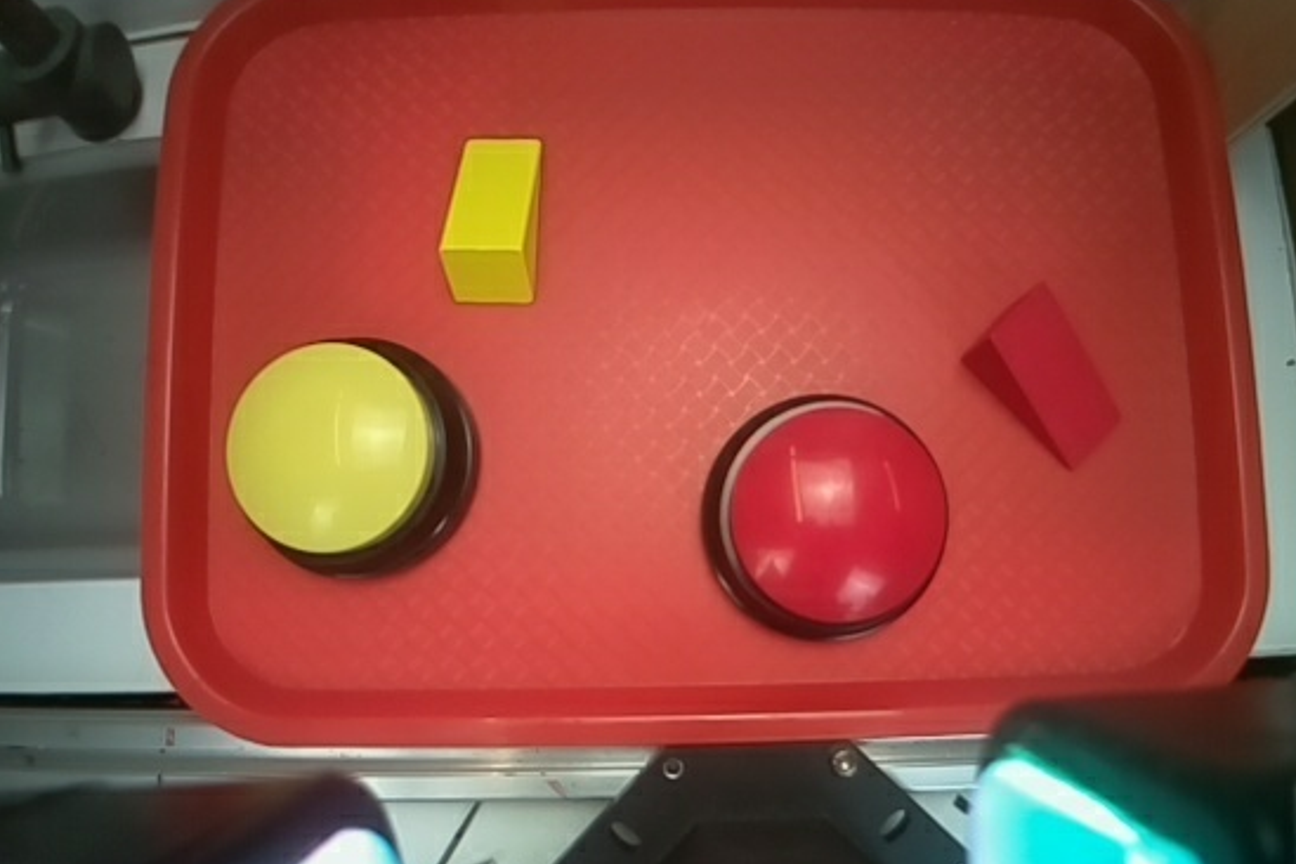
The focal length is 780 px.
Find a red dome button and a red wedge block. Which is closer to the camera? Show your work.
Red dome button: pixel (832, 511), depth ≈ 26.3 cm
Red wedge block: pixel (1044, 369), depth ≈ 29.0 cm
Depths: 26.3 < 29.0
Answer: red dome button
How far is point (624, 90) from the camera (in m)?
0.30
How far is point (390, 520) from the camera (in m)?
0.25
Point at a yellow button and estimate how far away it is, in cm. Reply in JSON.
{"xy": [331, 452], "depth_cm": 24.8}
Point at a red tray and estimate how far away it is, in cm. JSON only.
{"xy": [690, 83], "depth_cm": 30.3}
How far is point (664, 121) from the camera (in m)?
0.30
